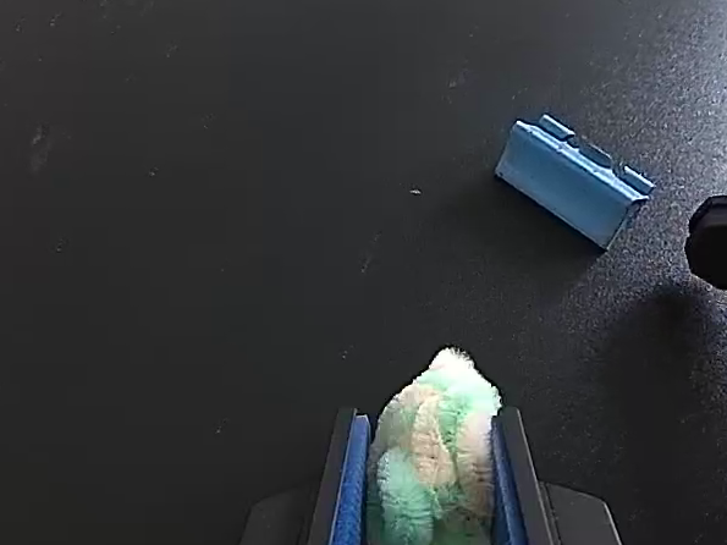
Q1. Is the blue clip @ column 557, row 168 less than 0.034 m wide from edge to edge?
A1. Yes

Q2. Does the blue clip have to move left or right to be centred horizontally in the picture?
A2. Left

